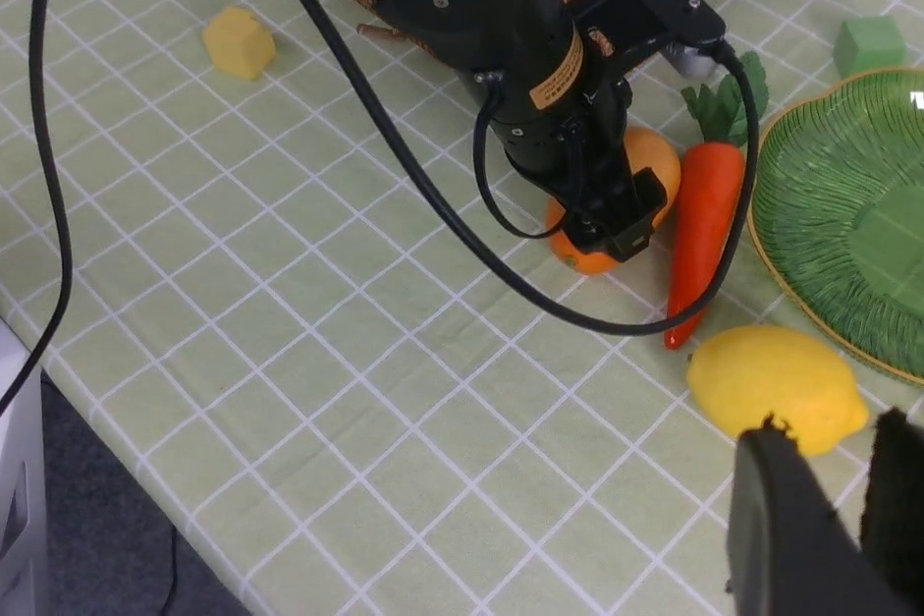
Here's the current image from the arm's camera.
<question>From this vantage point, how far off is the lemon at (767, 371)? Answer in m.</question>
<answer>0.451</answer>
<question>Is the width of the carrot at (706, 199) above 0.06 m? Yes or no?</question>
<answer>No.</answer>
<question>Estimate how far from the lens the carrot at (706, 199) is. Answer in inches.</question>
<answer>21.7</answer>
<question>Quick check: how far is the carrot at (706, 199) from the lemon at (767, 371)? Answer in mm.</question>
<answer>138</answer>
